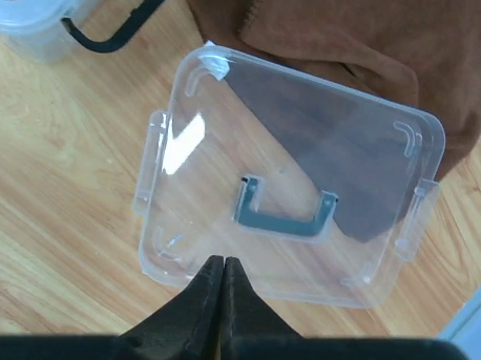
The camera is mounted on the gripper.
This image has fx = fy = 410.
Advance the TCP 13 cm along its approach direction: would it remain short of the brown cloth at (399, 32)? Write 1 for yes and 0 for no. 1
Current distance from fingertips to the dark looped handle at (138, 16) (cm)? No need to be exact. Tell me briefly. About 15 cm.
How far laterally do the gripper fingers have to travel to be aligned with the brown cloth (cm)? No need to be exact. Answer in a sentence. My estimate is 13 cm right.
